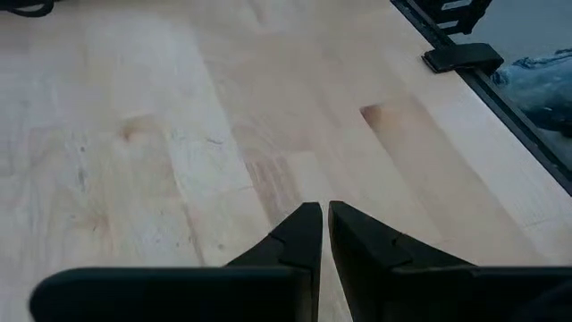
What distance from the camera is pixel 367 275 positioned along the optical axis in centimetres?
5.7

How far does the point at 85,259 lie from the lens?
17.2 cm

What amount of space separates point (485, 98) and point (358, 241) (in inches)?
7.86

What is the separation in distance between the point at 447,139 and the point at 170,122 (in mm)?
195

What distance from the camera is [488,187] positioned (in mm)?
180

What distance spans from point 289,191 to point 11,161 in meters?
0.20

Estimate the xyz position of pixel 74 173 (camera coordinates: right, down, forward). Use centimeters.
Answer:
(-14.7, 0.6, 19.7)

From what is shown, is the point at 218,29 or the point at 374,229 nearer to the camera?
the point at 374,229

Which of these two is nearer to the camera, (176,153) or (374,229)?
(374,229)

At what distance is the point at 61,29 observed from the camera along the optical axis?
0.850 ft

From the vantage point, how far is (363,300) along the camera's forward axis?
0.06m

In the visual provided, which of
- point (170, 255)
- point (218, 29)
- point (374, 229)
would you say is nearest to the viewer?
point (374, 229)

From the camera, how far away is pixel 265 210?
0.591ft

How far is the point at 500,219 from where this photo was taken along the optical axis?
0.17 m

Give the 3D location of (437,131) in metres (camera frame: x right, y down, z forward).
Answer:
(0.102, -0.023, 0.198)

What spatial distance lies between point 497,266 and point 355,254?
0.14 meters

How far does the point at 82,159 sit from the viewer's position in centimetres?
20.1

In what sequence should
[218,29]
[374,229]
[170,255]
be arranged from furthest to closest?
1. [218,29]
2. [170,255]
3. [374,229]

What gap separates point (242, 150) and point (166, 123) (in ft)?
0.20

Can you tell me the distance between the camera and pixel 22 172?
0.654 feet

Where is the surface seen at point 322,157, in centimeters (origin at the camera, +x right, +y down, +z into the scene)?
(2.2, -0.5, 19.3)

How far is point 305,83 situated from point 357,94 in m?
0.04

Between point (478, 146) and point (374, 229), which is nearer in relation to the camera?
point (374, 229)
